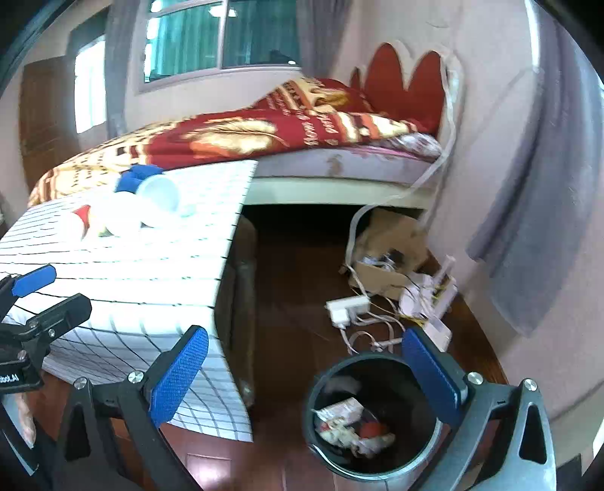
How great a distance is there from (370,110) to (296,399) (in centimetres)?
153.6

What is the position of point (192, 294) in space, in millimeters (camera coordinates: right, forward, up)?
(-115, 215, -35)

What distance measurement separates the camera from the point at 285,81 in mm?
1591

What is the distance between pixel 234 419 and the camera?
0.402 m

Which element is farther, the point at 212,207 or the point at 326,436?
the point at 326,436

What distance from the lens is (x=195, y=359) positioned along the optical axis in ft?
0.303

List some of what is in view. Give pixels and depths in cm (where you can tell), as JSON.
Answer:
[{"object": "table", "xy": [131, 264], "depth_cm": 24.7}, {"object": "black bin", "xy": [385, 381], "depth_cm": 41.6}, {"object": "carton", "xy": [339, 409], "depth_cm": 45.7}, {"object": "cardboard box", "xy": [388, 245], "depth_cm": 96.4}, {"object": "power strip", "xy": [347, 305], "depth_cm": 71.4}, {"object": "grey curtain", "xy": [529, 226]}]

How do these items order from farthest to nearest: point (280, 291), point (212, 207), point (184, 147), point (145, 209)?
point (280, 291)
point (184, 147)
point (212, 207)
point (145, 209)

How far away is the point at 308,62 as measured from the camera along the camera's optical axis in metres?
1.449

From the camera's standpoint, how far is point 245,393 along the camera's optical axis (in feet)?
1.454

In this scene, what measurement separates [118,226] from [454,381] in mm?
440

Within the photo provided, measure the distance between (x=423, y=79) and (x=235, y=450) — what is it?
4.772 feet

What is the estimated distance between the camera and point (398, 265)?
900 millimetres

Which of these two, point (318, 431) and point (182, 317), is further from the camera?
point (318, 431)

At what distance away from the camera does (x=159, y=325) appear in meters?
0.197

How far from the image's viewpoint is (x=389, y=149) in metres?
0.698

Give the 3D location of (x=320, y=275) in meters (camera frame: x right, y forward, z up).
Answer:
(0.059, 0.899, -0.059)

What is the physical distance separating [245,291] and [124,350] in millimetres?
483
